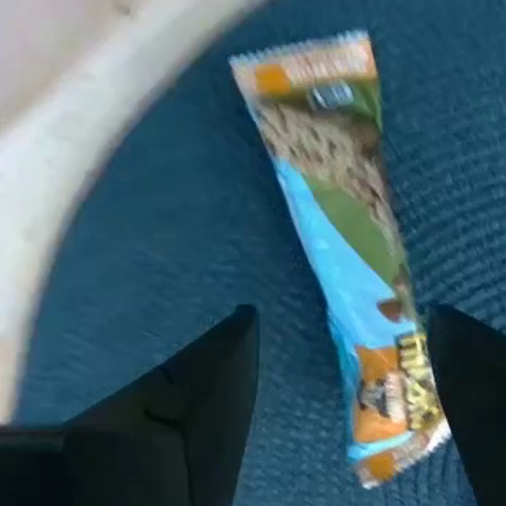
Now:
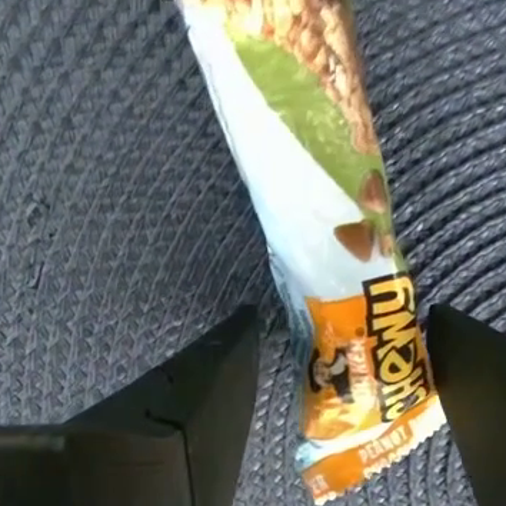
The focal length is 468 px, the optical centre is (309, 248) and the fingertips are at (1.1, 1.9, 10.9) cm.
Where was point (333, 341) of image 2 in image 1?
[374, 375]
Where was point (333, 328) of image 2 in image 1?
[374, 366]
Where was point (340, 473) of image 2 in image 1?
[380, 467]
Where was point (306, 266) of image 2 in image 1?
[357, 326]
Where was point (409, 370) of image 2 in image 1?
[425, 395]
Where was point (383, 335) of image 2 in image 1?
[408, 371]
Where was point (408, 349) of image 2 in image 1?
[424, 380]
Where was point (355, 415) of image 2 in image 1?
[390, 425]
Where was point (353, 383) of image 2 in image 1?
[389, 403]
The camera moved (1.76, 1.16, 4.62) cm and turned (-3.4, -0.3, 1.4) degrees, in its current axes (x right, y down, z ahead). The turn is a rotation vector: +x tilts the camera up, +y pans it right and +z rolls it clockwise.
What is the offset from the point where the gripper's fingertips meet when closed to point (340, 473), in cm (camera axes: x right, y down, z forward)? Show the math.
Same point in image 1: (380, 467)
Lens distortion: small
Corrected for the turn = (380, 467) rotated by (3.4, 0.3, -1.4) degrees = (386, 432)
Disparity in x = 386 − 340 = 46 px
Pixels from centre = 386 − 309 = 77 px
Depth = (focal length × move right − pixels from centre × move ahead) ÷ disparity = (468 × 1.76 − 77 × 4.62) ÷ 46 = (823.68 − 355.74) ÷ 46 = 467.94 ÷ 46 = 10.2 cm
Right of the camera = (x − centre x) × depth ÷ focal length = (340 − 309) × 10.2 ÷ 468 = 0.7 cm
Down from the camera = (y − centre y) × depth ÷ focal length = (473 − 248) × 10.2 ÷ 468 = 4.9 cm
From the fingertips = (right, down, depth) − fingertips = (0.7, 4.9, 10.2) − (1.1, 1.9, 10.9) = (-0.4, 3.0, -0.7) cm
Between the fingers? no
